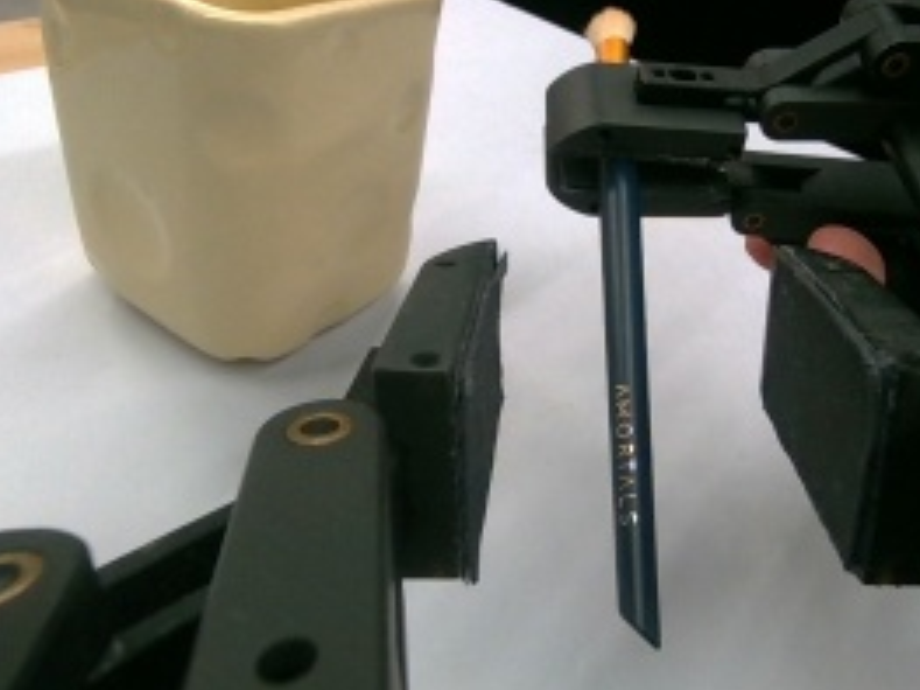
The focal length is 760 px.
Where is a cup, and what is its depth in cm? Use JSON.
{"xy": [236, 22], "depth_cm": 16.5}
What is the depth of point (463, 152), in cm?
37.4
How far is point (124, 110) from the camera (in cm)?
19.0
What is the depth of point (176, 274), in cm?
21.2
